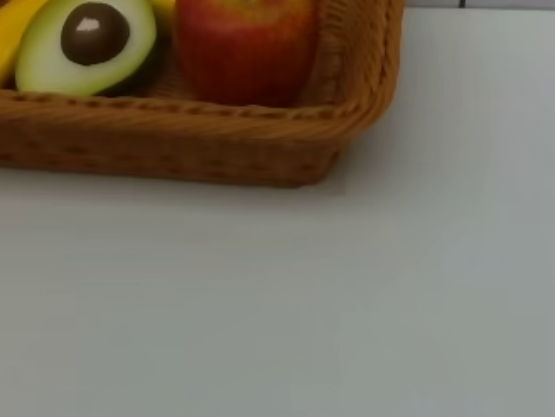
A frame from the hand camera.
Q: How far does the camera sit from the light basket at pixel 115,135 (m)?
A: About 0.544 meters.
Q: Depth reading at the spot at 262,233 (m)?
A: About 0.551 meters.
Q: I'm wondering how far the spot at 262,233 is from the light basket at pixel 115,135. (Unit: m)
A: About 0.092 meters.
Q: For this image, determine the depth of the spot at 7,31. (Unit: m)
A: About 0.621 meters.
